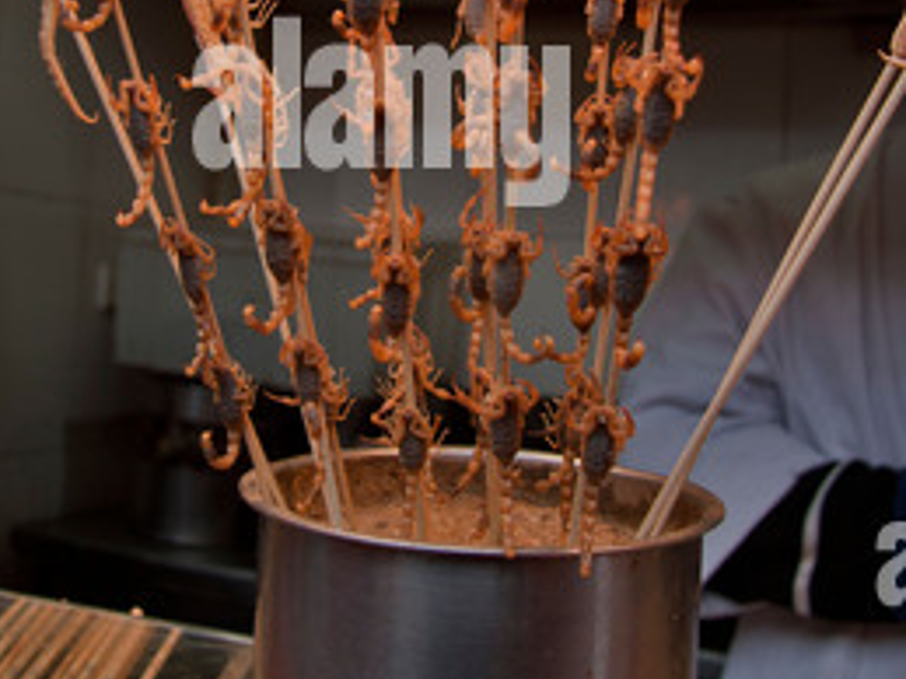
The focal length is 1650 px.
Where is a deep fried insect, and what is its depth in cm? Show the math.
Location: (596, 463)
Endpoints: (582, 572), (606, 404)
Apparent size = sqrt((606 - 582)**2 + (572 - 404)**2) = 170 px
Physical size ~ 6.0 cm
Distance from the camera = focal length * physical size / apparent size = 1650 * 6.0 / 170 = 58.2 cm
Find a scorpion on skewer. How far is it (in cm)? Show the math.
Location: (145, 138)
Endpoints: (134, 222), (145, 82)
Apparent size = sqrt((145 - 134)**2 + (222 - 82)**2) = 140 px
Physical size ~ 5.5 cm
Distance from the camera = focal length * physical size / apparent size = 1650 * 5.5 / 140 = 64.8 cm
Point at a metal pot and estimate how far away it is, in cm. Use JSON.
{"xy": [477, 677], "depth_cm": 57.7}
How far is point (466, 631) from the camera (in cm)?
57.8
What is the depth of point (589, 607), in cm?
58.4
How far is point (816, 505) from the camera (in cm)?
94.6
